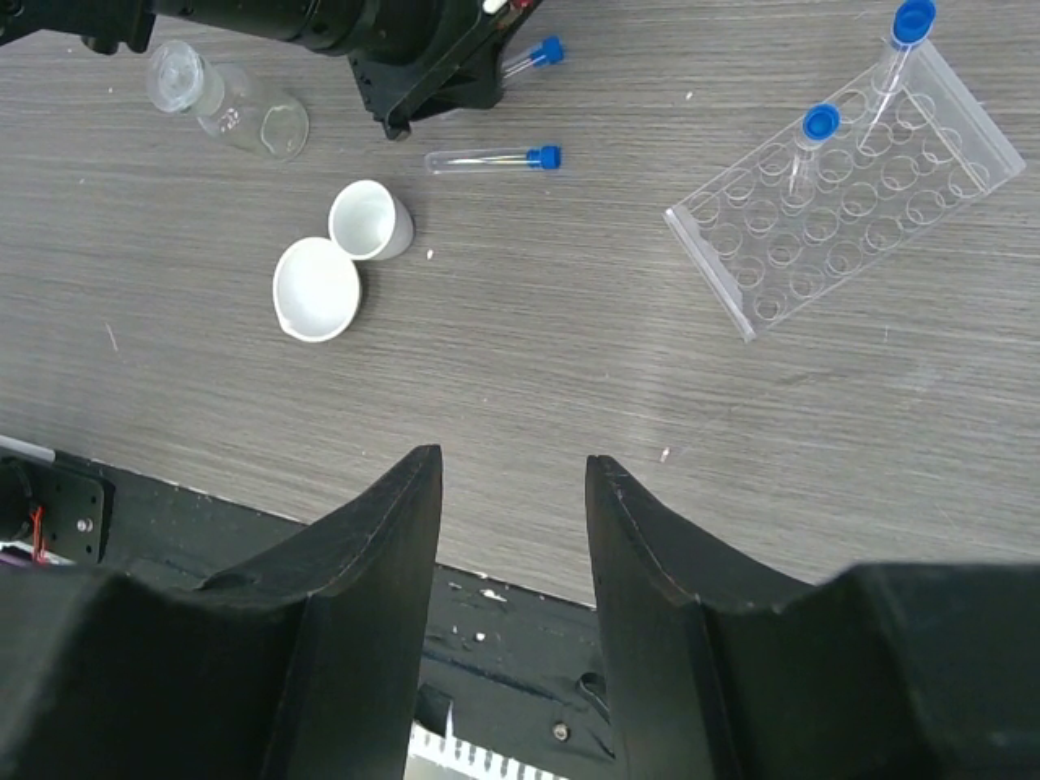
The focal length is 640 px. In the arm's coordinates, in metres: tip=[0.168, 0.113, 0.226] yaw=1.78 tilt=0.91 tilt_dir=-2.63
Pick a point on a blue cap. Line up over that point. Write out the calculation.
Blue cap: at (543, 158)
Spot straight below the gripper: (654, 414)
Offset right in the picture ~ -0.061 m
Offset up in the picture ~ 0.143 m
Picture right, in the arm's axes = (cos(yaw), sin(yaw)) = (cos(1.78), sin(1.78)) = (-0.208, 0.978)
Picture up, in the arm's axes = (-sin(yaw), cos(yaw)) = (-0.978, -0.208)
Move = offset right * picture right + offset up * picture up = -0.061 * (-0.208, 0.978) + 0.143 * (-0.978, -0.208) = (-0.127, -0.089) m
Target = tip + move = (0.168, 0.113) + (-0.127, -0.089) = (0.041, 0.024) m
Length of the move = sqrt((-0.127)**2 + (-0.089)**2) = 0.155 m
Lined up to begin with (within 0.02 m)? 0.155 >= 0.02, so no
